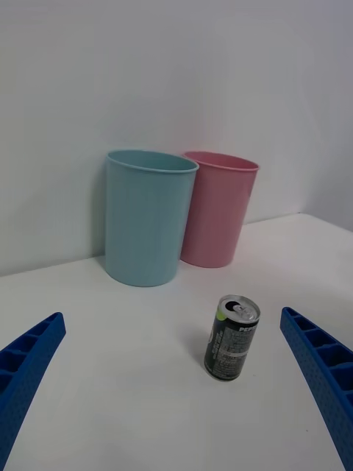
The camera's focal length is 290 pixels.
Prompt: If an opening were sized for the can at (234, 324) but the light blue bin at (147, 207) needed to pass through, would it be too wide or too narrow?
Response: too narrow

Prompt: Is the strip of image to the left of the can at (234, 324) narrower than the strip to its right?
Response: no

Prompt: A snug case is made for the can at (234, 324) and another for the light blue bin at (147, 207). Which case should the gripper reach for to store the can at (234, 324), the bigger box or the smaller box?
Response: the smaller box

